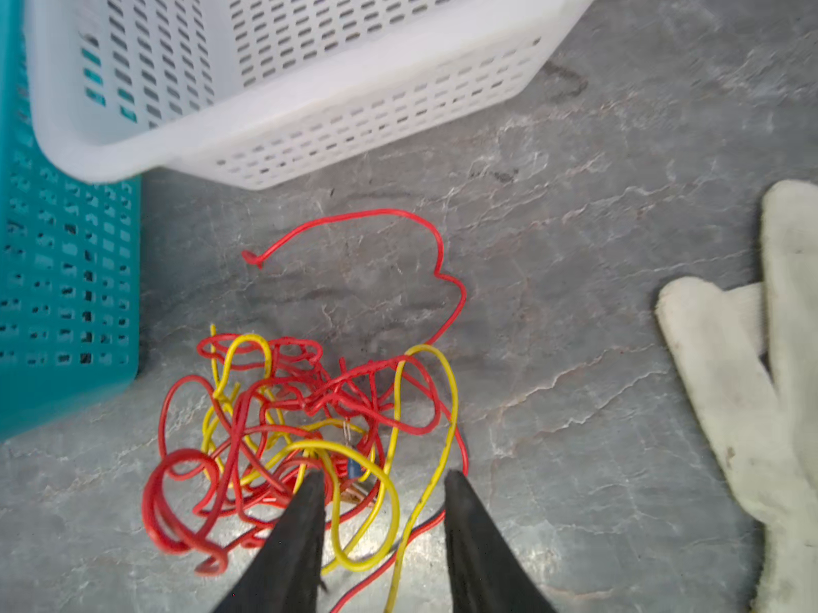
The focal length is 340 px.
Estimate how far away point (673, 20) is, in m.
0.205
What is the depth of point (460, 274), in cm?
20.5
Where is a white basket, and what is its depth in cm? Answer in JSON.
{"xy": [209, 120], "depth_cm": 12.4}
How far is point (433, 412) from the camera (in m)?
0.196
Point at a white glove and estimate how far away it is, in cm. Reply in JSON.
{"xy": [785, 428], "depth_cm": 15.7}
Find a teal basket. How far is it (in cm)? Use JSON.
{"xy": [32, 348], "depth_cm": 15.6}
